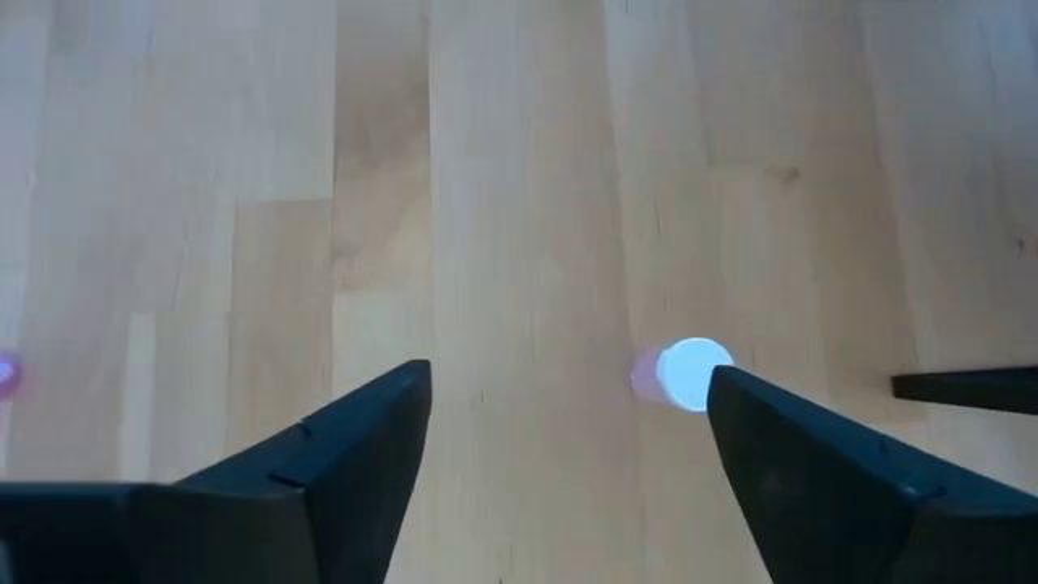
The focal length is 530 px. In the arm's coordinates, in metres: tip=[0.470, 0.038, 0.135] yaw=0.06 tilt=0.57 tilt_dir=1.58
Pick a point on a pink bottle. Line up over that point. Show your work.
Pink bottle: pixel (8, 357)
Spot straight below the gripper: (537, 404)
Gap right in the picture ~ -0.241 m
Gap up in the picture ~ 0.020 m
Picture right, in the arm's axes = (cos(yaw), sin(yaw)) = (cos(0.06), sin(0.06)) = (0.998, 0.060)
Picture up, in the arm's axes = (-sin(yaw), cos(yaw)) = (-0.060, 0.998)
Move = gap right * picture right + gap up * picture up = -0.241 * (0.998, 0.060) + 0.020 * (-0.060, 0.998) = (-0.242, 0.006) m
New position = tip + move = (0.470, 0.038) + (-0.242, 0.006) = (0.228, 0.044) m
Distance to move = sqrt((-0.242)**2 + 0.006**2) = 0.242 m
Lined up before moving (within 0.02 m)? 0.242 >= 0.02, so no
